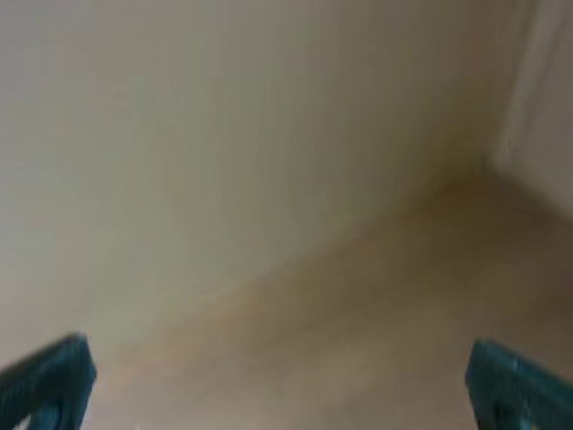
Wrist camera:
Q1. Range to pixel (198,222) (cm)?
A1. 43.1 centimeters

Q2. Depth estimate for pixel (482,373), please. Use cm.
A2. 8.9 centimeters

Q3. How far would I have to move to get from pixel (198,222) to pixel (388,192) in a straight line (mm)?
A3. 271 millimeters

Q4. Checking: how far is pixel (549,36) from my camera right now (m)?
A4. 0.431 meters

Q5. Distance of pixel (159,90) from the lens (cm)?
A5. 31.9 centimeters

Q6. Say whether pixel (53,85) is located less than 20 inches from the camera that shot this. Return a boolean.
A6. true

